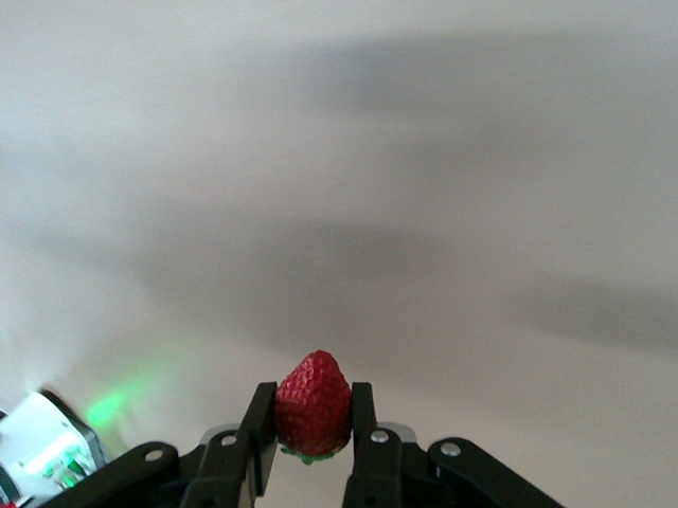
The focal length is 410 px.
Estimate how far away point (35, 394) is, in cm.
77.2
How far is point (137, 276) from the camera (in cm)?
41.2
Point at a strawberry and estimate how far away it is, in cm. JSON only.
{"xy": [314, 396], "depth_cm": 14.0}
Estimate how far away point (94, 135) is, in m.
0.348
